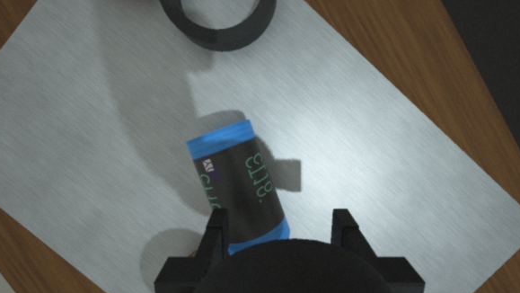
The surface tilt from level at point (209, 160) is 18 deg.
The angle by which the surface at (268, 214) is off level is 41 deg.
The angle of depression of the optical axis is 84 deg.
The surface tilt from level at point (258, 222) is 18 deg.
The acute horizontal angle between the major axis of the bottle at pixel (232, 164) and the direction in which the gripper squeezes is 70 deg.
